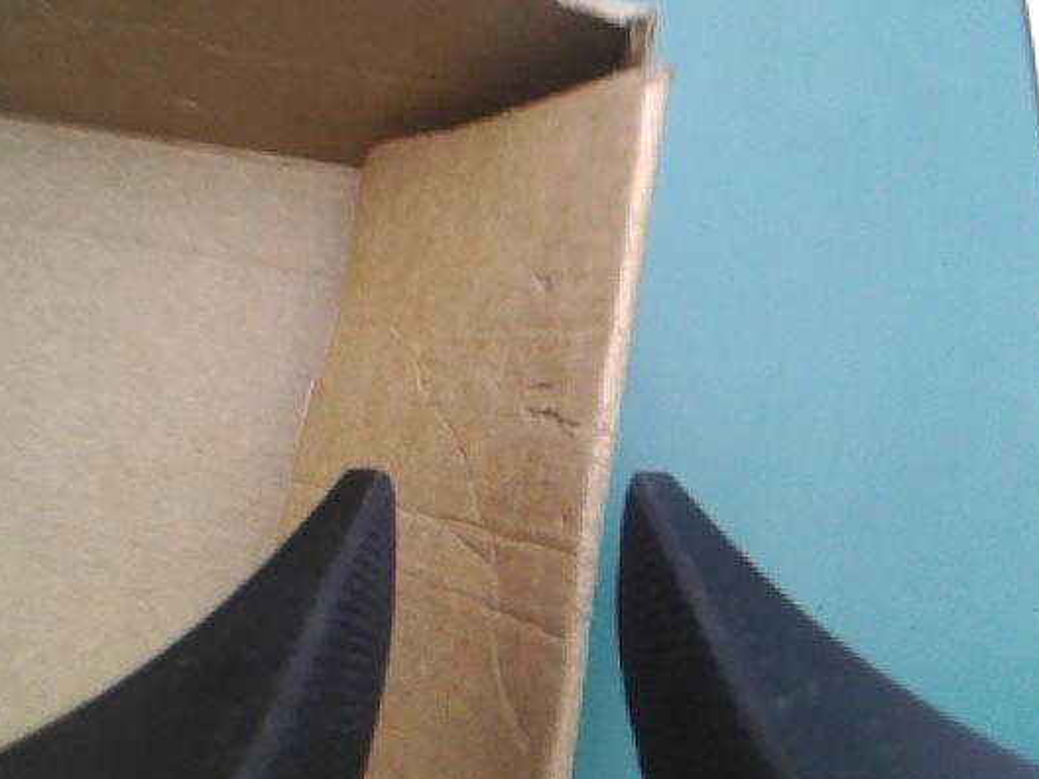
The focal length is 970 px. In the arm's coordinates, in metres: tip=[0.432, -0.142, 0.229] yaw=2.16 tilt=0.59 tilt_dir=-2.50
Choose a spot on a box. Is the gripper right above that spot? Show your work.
Box: at (243, 221)
Where the gripper would land: (515, 520)
Gap right in the picture ≈ -0.083 m
Gap up in the picture ≈ 0.085 m
Picture right, in the arm's axes = (cos(yaw), sin(yaw)) = (cos(2.16), sin(2.16)) = (-0.556, 0.831)
Picture up, in the arm's axes = (-sin(yaw), cos(yaw)) = (-0.831, -0.556)
Move = gap right × picture right + gap up × picture up = -0.083 × (-0.556, 0.831) + 0.085 × (-0.831, -0.556) = (-0.024, -0.116) m
Goal = tip + move = (0.432, -0.142) + (-0.024, -0.116) = (0.408, -0.258) m
Length of the move = √((-0.024)² + (-0.116)²) = 0.118 m
Lined up (within 0.02 m)? 0.118 ≥ 0.02, so no
